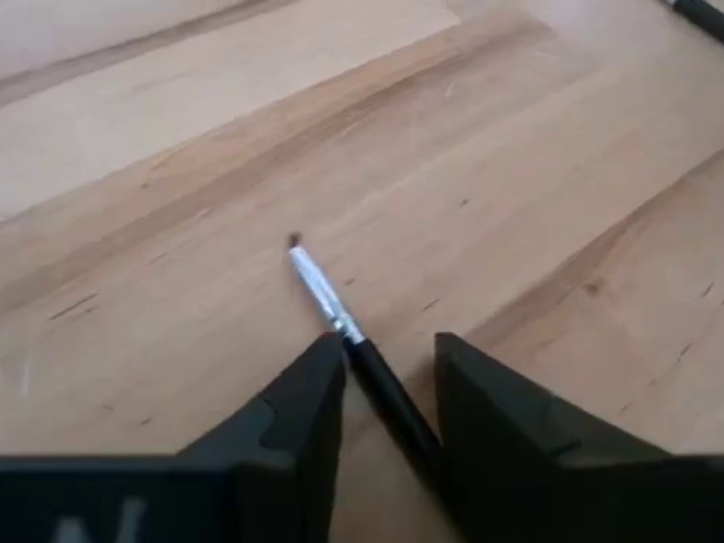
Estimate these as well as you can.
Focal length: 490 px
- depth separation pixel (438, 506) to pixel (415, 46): 6 centimetres.
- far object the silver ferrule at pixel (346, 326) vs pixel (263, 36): Pixel (263, 36).
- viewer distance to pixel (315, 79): 14 centimetres.
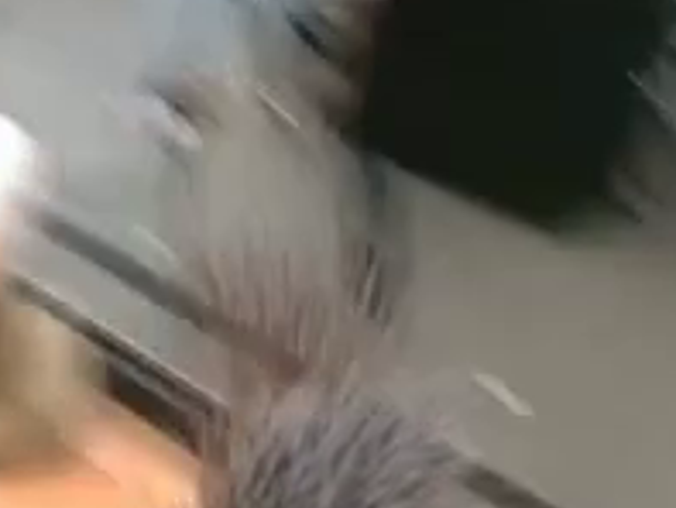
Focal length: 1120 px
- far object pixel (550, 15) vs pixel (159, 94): Pixel (159, 94).
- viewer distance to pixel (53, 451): 49 centimetres.
